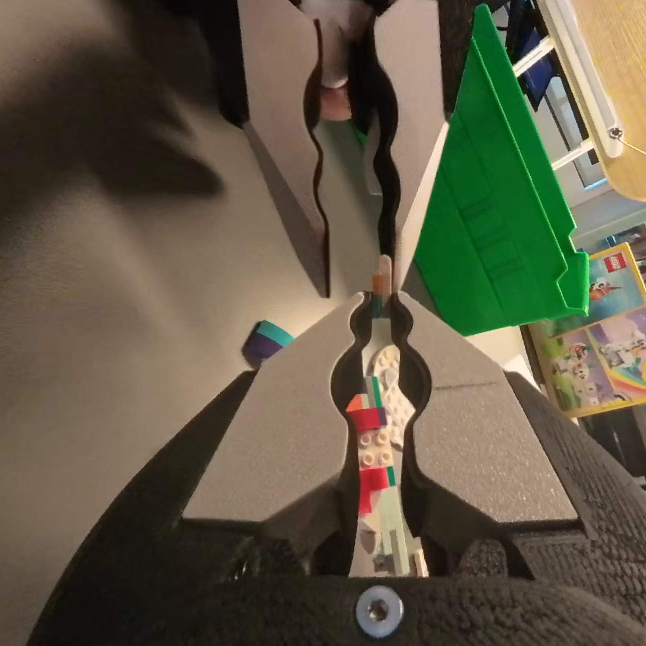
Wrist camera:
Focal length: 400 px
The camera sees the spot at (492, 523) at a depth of 5.9 cm.
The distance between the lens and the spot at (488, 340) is 38.6 cm.
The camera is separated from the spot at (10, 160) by 13.6 cm.
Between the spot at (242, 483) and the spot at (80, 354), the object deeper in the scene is the spot at (80, 354).
